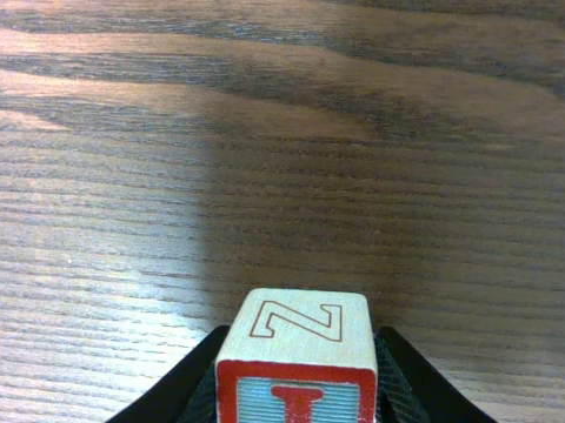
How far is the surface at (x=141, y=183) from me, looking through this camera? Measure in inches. about 3.8 in
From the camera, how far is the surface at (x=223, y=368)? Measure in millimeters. about 70 mm
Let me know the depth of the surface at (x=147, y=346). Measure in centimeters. about 10.8 cm
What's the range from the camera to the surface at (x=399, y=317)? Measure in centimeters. about 9.6 cm
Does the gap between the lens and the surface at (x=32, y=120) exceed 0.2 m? no
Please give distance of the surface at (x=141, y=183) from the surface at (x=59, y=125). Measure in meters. about 0.025 m
